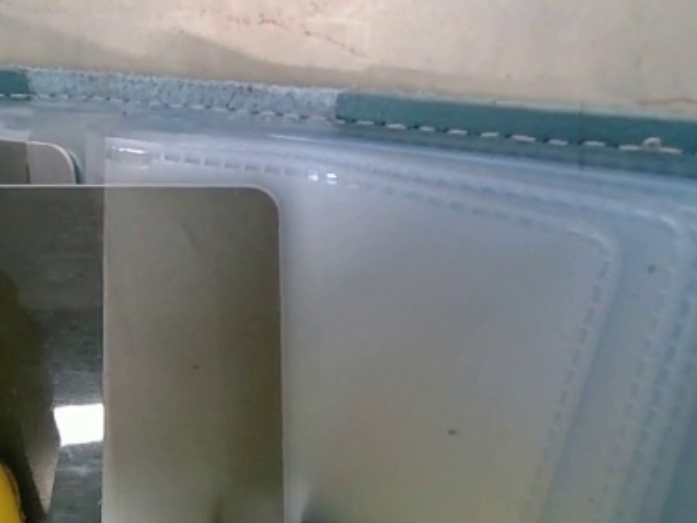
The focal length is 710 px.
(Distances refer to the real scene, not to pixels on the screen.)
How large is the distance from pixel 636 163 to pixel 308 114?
3.2 centimetres

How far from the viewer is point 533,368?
7.5 cm

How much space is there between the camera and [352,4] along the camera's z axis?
73 millimetres

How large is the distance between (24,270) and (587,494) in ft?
0.22

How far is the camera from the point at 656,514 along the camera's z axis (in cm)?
7.3

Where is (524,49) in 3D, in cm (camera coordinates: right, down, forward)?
(1.6, -1.9, 6.9)

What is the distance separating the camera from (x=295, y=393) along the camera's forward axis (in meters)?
0.08

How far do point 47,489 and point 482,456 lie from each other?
0.179ft

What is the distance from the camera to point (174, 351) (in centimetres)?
8.1

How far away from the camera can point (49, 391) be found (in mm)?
83

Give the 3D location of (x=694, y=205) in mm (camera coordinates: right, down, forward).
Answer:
(30, -5, 67)

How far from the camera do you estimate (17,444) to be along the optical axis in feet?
0.28

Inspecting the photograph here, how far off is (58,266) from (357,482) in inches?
1.69

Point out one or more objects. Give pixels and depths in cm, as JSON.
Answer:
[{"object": "grey card", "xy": [192, 370], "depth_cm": 8.2}]

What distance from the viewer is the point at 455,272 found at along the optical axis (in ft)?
0.25
